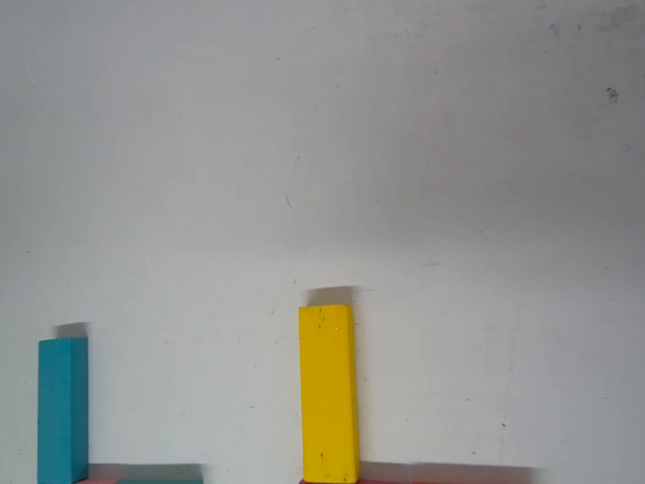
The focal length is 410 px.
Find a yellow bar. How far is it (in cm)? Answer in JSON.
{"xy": [327, 322], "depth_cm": 23.1}
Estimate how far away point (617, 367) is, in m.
0.208
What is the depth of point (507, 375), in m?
0.220
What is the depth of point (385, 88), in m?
0.256
